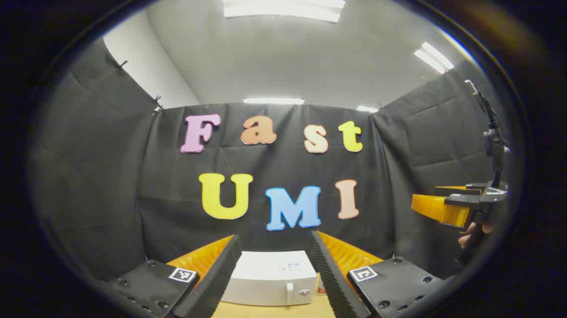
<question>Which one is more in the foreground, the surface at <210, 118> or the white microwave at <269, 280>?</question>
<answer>The white microwave at <269, 280> is nearer.</answer>
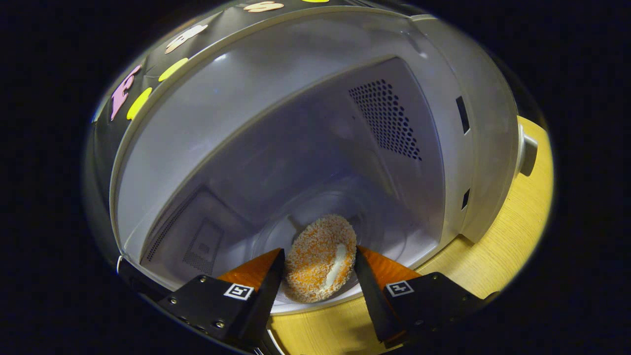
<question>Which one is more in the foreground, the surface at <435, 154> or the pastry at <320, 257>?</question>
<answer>The surface at <435, 154> is nearer.</answer>
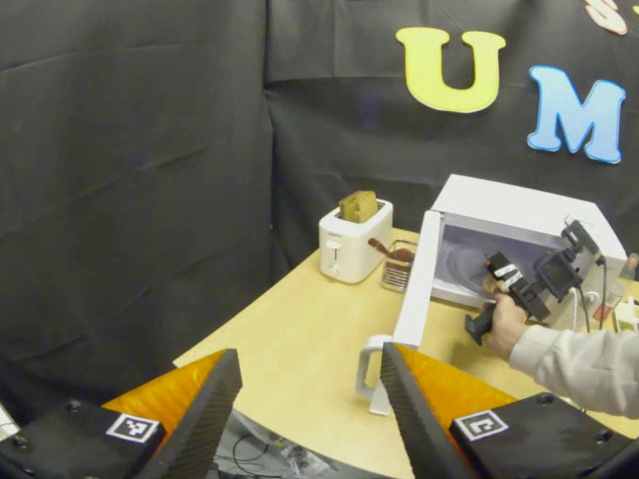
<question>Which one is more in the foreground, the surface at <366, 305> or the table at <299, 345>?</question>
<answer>The table at <299, 345> is nearer.</answer>
